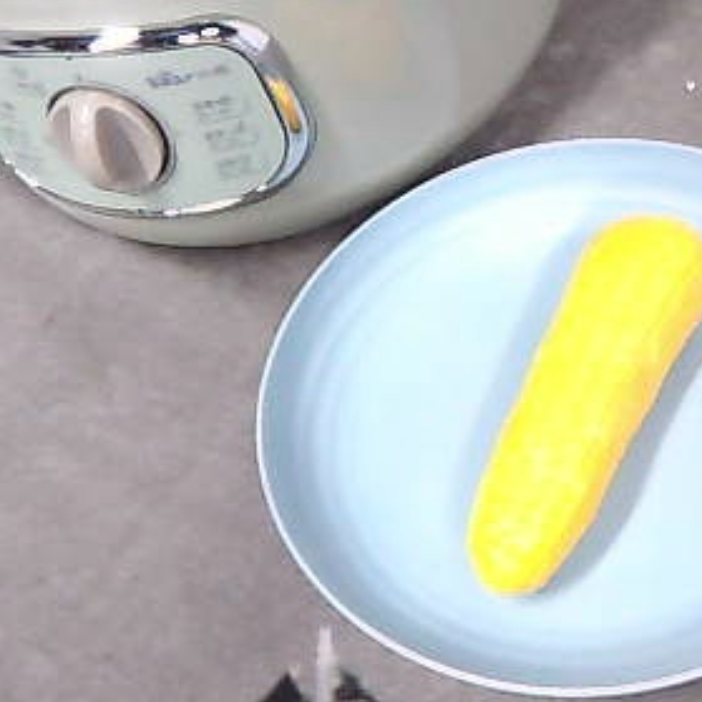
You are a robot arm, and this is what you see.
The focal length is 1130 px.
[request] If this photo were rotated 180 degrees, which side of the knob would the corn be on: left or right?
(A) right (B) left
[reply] (B)
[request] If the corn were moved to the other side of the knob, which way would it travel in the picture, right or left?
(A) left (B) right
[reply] (A)
